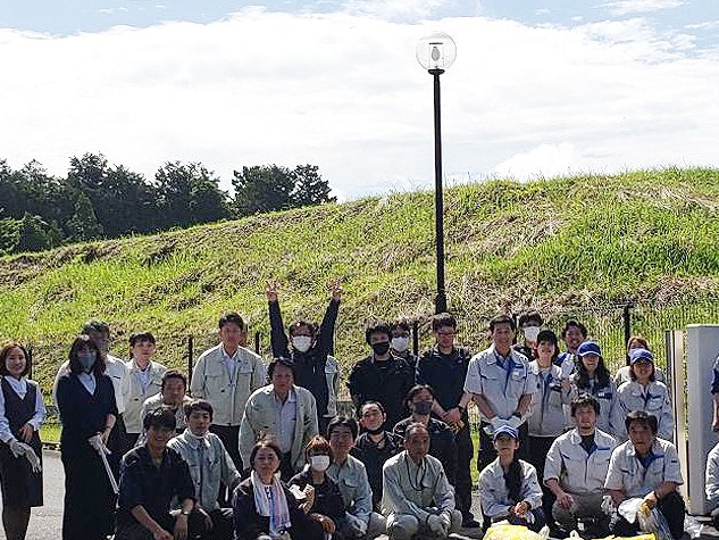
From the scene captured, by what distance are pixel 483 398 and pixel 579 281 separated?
22454 mm

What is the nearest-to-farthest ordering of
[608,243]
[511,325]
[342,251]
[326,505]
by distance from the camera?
[326,505]
[511,325]
[608,243]
[342,251]

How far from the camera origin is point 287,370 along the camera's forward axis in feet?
38.6

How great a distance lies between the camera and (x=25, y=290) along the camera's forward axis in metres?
50.3

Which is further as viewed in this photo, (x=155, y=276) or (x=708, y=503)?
(x=155, y=276)

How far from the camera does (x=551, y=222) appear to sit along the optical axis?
4041cm

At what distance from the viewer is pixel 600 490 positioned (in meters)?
12.0

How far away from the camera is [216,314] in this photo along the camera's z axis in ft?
134

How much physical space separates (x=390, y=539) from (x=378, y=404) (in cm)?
181

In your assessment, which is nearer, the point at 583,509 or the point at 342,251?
the point at 583,509

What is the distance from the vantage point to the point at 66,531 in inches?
449

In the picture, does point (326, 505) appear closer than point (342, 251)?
Yes

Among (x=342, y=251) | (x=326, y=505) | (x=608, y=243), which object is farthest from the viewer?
(x=342, y=251)

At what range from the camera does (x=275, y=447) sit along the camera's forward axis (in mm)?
10356

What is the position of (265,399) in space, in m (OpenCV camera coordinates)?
(-0.83, 1.14, 11.87)

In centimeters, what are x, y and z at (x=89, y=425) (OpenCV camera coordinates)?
(-227, 131, 1137)

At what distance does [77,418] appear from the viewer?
37.3ft

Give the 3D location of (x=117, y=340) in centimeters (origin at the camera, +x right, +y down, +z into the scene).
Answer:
(-728, 212, 4084)

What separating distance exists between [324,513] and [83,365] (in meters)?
2.37

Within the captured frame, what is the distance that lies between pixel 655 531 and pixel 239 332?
13.4 feet

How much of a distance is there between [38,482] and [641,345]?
617cm

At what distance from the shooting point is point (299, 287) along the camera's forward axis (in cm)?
4186

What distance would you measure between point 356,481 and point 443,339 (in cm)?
235
